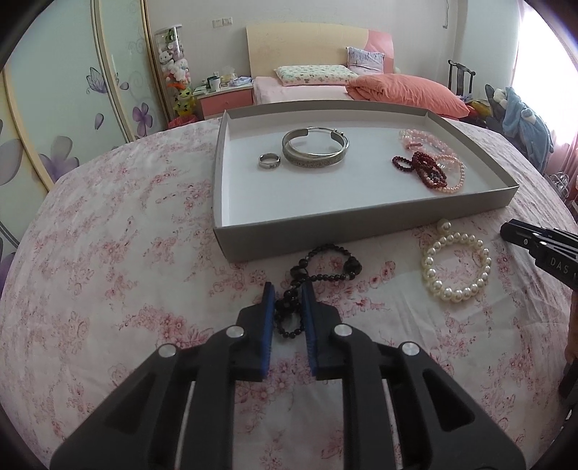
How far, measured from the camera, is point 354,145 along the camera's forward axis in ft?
0.774

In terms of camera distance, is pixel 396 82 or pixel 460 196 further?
pixel 396 82

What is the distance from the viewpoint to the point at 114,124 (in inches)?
36.25

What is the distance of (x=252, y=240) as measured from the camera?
128mm

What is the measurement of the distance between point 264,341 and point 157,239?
0.443ft

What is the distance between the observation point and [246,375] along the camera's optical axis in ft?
0.202

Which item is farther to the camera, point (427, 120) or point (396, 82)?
point (396, 82)

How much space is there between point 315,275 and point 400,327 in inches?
2.45

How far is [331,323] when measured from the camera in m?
0.083

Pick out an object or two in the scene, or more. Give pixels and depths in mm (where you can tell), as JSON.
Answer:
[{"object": "black bead bracelet", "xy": [325, 268]}, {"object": "dark red bead bracelet", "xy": [421, 168]}, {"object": "silver ring", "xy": [269, 161]}, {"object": "white pearl bracelet", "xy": [456, 266]}, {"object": "grey tray", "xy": [361, 221], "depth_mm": 132}]

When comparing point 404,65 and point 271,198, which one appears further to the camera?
point 404,65

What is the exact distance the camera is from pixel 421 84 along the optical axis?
36.11 inches

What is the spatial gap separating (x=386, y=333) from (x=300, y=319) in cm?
5.1

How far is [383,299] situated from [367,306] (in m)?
0.012

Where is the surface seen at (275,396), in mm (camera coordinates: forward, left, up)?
(92, 6, -82)

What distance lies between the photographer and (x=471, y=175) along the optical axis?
0.687 ft

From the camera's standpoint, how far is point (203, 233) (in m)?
0.161

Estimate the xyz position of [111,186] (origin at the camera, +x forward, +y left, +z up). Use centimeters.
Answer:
(21.9, 23.3, 6.6)
